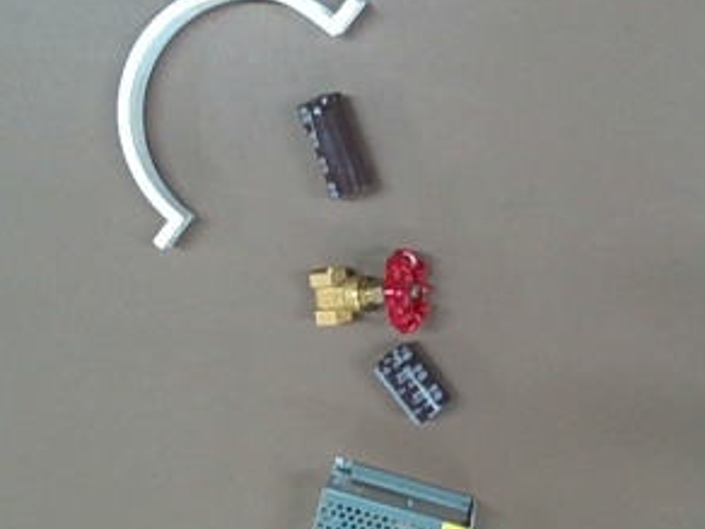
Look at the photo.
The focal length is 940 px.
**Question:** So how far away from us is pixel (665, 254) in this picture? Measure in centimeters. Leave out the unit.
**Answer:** 58.3

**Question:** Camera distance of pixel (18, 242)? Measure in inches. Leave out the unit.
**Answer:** 25.4

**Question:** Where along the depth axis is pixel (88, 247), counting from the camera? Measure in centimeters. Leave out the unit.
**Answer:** 64.0

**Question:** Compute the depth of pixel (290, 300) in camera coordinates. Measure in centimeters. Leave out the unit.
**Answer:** 62.5

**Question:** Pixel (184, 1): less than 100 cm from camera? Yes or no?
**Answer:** Yes.

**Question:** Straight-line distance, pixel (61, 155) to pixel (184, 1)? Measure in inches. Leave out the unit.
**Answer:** 5.2

